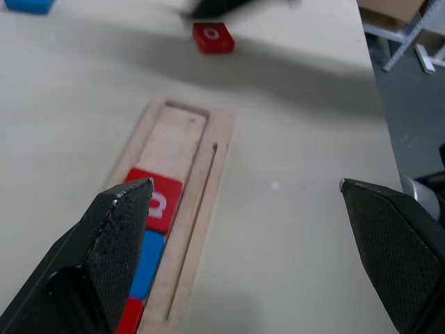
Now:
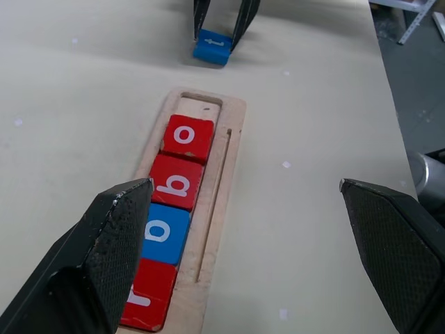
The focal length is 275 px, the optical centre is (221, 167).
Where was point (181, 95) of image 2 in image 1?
[165, 103]
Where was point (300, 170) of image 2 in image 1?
[289, 193]
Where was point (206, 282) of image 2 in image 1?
[177, 320]
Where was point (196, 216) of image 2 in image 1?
[172, 239]
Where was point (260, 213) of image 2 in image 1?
[244, 240]
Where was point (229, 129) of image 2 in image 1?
[215, 144]
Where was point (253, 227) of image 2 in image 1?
[235, 256]
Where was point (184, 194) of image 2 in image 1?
[160, 214]
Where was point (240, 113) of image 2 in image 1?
[228, 126]
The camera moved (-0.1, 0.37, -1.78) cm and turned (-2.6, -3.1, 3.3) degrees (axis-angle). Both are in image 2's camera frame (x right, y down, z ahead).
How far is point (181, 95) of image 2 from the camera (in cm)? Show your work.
In image 1: (165, 103)
Lens distortion: small
With the camera's turn undone = (165, 103) rotated by (2.6, 3.1, -3.3) degrees = (176, 93)
Shift in x = 176 - 181 = -5 px, too small to triangulate
Depth ≈ 21.2 cm
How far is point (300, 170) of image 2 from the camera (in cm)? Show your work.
In image 1: (289, 193)
Lens distortion: small
With the camera's turn undone = (289, 193) rotated by (2.6, 3.1, -3.3) degrees = (306, 176)
Shift in x = 306 - 300 = 6 px, too small to triangulate
Depth ≈ 19.0 cm
